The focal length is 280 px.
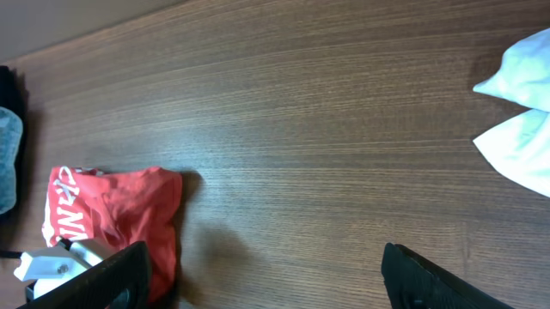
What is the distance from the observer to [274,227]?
29.5cm

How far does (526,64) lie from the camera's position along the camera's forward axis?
211 mm

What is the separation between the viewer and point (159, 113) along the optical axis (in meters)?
0.373

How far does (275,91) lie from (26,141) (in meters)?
0.467

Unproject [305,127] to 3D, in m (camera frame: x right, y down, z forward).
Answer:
(0.035, -0.028, 0.295)

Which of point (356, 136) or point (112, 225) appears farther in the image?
point (112, 225)

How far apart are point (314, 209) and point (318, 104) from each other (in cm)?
10.8

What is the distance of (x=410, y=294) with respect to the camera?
0.079 metres

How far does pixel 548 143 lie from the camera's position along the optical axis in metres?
0.211

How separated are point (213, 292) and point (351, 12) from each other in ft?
1.116

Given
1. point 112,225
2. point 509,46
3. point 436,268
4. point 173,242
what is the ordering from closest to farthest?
point 436,268
point 509,46
point 112,225
point 173,242

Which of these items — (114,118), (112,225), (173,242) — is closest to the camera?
(112,225)

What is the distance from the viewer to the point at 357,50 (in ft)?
0.931

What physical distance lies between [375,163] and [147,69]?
32.8cm

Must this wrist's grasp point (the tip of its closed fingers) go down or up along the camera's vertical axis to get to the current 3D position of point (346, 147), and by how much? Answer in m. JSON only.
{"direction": "up", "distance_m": 0.041}

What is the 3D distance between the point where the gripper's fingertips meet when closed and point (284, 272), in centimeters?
21.0

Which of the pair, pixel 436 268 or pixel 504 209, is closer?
pixel 436 268

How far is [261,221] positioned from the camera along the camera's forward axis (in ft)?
0.987

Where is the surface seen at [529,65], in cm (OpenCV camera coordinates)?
(19.6, -6.7, 21.1)

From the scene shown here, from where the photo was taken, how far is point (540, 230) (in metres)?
0.214

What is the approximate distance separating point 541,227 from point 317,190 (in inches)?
7.00

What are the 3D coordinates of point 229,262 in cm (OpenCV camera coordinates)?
(-4.7, 12.1, 30.9)

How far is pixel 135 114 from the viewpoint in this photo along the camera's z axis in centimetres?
38.9

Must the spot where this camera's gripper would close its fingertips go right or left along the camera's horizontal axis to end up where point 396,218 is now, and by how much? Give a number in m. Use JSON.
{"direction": "right", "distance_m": 0.113}

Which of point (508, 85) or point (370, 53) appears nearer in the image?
point (508, 85)

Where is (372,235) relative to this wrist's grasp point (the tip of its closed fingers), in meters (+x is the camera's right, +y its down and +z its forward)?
(0.093, 0.041, 0.164)

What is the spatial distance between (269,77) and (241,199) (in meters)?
0.141
